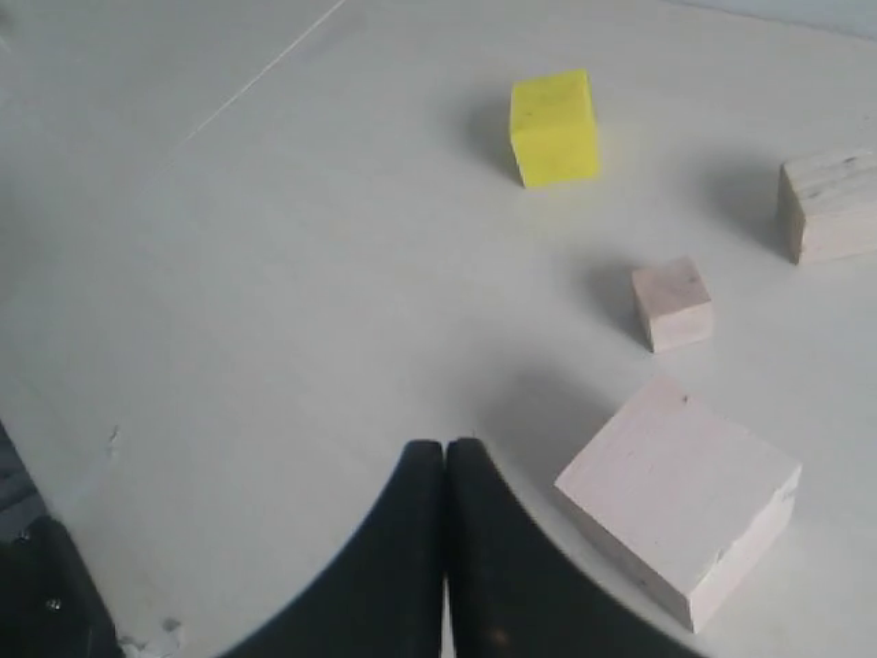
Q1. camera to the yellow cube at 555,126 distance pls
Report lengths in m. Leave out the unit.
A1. 0.522

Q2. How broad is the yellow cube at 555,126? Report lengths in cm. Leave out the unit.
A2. 6.6

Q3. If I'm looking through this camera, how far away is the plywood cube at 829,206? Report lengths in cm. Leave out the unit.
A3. 41.3

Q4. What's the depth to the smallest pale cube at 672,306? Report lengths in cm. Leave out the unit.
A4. 41.8

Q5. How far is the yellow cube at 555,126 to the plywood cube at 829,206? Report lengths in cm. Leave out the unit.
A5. 19.8

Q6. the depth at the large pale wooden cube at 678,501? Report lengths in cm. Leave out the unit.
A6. 31.4

